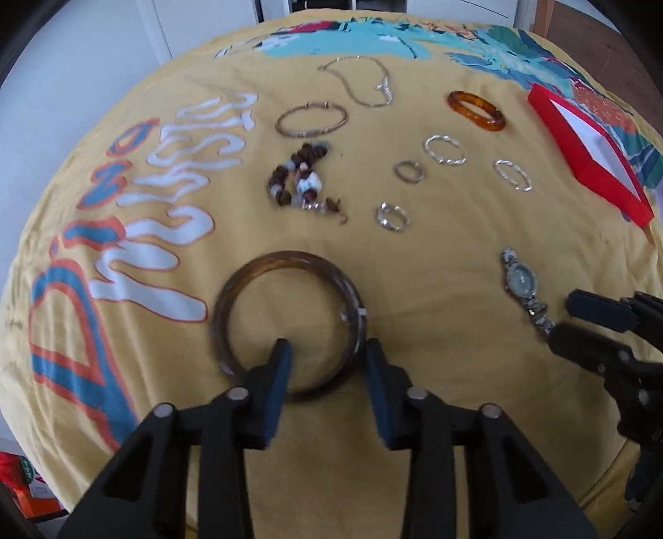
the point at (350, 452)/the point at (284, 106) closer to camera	the point at (350, 452)
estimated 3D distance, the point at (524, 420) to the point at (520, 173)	19.9 cm
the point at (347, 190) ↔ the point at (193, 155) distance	14.4 cm
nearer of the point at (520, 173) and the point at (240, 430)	the point at (240, 430)
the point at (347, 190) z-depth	15.7 cm
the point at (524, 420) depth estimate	8.9 cm
